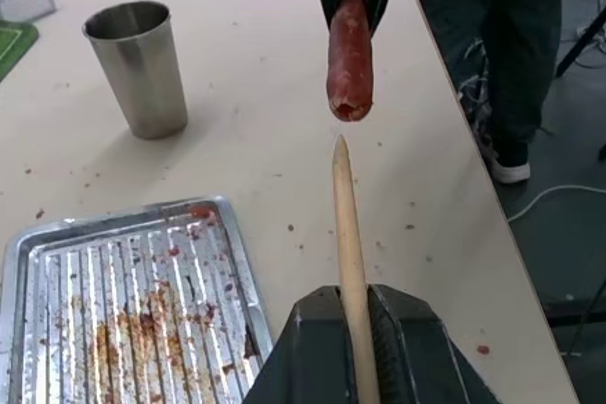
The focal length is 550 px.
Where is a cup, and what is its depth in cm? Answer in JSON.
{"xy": [139, 68], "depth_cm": 37.7}
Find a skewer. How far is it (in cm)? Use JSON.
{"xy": [352, 270], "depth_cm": 9.6}
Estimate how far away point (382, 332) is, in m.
0.080
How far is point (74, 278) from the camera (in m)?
0.321
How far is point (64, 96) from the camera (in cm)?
48.0
